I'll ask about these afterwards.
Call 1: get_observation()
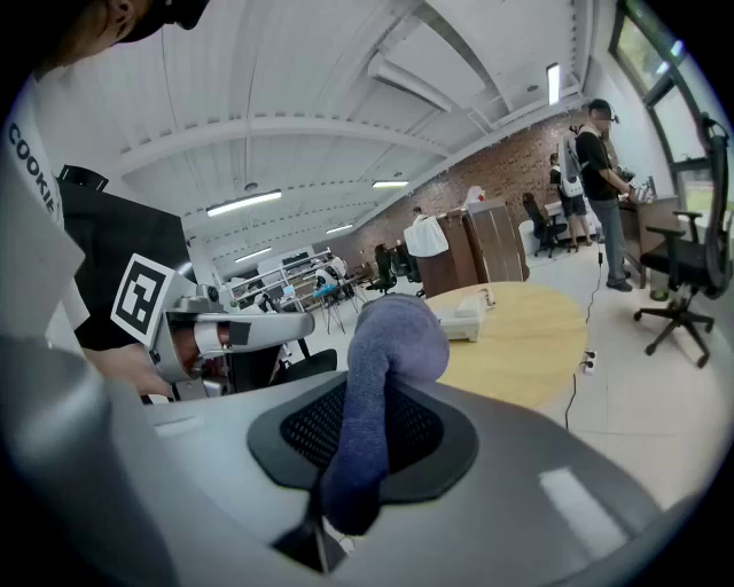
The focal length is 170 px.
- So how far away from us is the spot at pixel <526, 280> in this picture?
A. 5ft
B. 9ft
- A
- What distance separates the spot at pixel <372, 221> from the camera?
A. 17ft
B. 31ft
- A
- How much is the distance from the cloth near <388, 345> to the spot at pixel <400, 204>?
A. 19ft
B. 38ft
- A
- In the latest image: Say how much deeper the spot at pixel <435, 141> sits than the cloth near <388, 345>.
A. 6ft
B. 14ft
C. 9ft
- C
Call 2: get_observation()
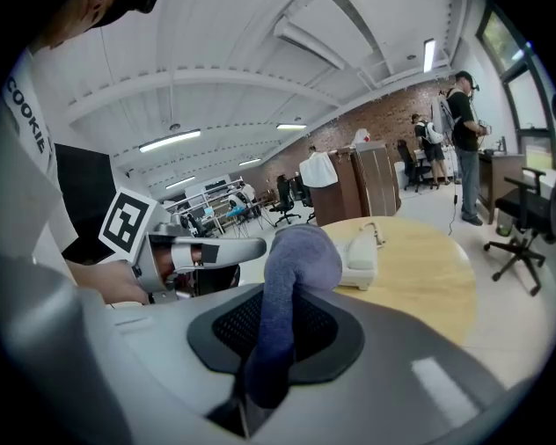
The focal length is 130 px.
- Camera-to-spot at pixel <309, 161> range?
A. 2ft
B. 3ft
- B
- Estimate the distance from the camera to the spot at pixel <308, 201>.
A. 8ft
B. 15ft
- A
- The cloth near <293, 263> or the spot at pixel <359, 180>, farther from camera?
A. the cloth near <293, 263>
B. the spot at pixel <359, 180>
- B
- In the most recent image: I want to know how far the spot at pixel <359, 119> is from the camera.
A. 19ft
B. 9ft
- B
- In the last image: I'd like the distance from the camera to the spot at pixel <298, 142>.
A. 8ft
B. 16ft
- B
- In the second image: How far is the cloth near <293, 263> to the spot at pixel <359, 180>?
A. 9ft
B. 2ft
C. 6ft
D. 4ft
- D
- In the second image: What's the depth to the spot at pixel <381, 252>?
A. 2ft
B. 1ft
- B
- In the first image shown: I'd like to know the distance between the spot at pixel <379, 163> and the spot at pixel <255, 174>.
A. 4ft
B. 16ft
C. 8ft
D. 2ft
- C
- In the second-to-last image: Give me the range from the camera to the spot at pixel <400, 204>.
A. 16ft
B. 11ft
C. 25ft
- A
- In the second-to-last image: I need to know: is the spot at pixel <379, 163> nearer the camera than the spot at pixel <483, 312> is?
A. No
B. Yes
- A
